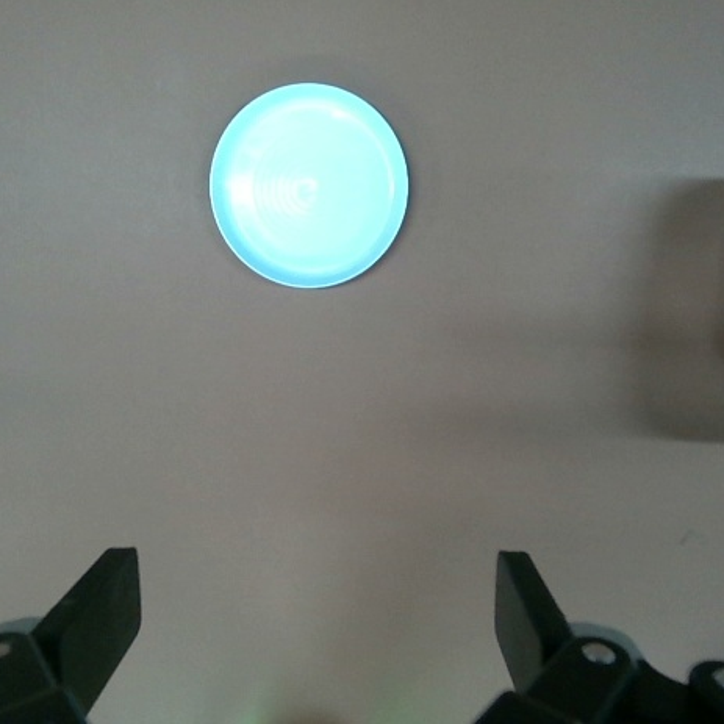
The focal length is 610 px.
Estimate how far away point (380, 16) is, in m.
0.553
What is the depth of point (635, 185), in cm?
57.2
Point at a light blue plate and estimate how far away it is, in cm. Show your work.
Pixel: (310, 177)
Edge pixels: (237, 114), (379, 255)
Span in the image = √((379 - 237)² + (255 - 114)²) = 200 px
True span ≈ 18.4 cm
Distance from the camera = focal length · true span / span in the image = 610 · 18.4 / 200 = 56.1 cm
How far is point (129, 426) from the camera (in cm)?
62.8
